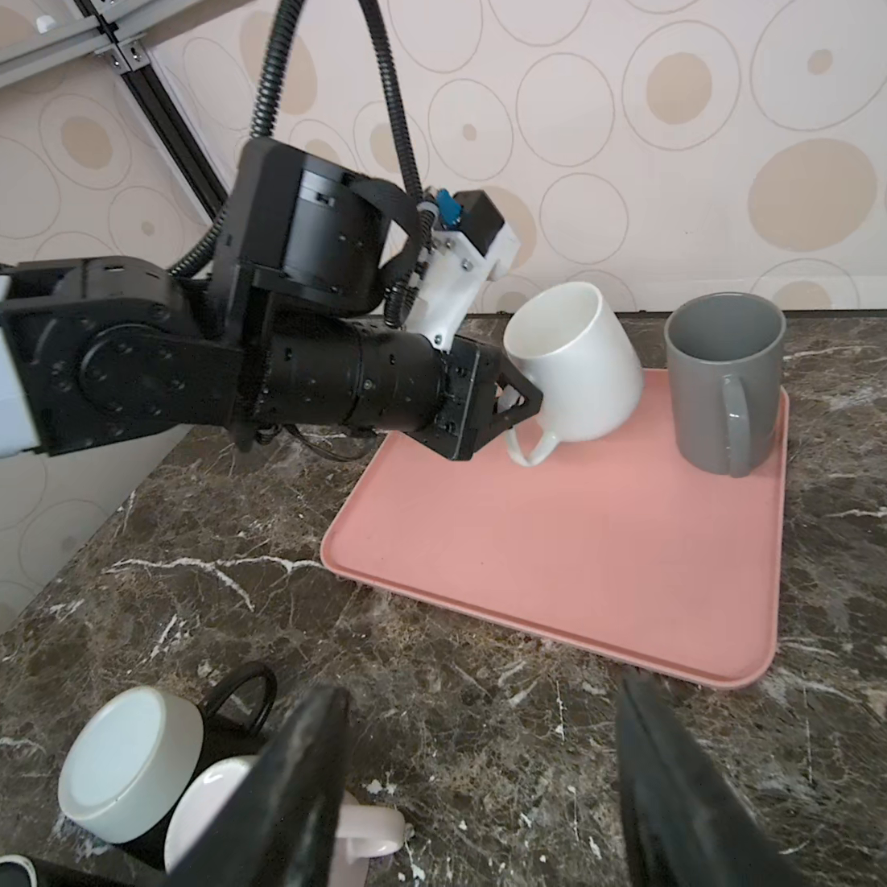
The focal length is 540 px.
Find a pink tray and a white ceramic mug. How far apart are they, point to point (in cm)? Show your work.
Pink tray: at (612, 550), depth: about 42.4 cm
White ceramic mug: at (569, 348), depth: about 38.0 cm
Offset in the image plane: about 14.9 cm
Depth offset = 42.4 - 38.0 = 4.4 cm
Straight-line distance = sqrt(offset in the image plane^2 + depth offset^2) = sqrt(14.9^2 + 4.4^2) = 15.5 cm
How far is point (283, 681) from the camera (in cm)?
43.6
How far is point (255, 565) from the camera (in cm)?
53.4
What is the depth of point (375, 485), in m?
0.56
